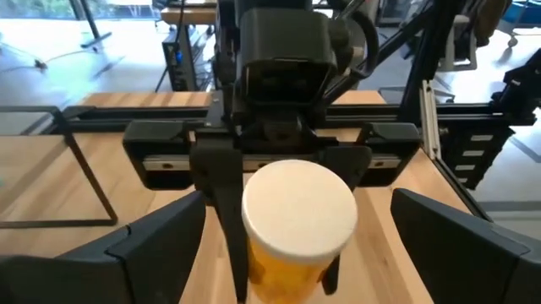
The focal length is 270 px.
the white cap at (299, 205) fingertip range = 0.4 in
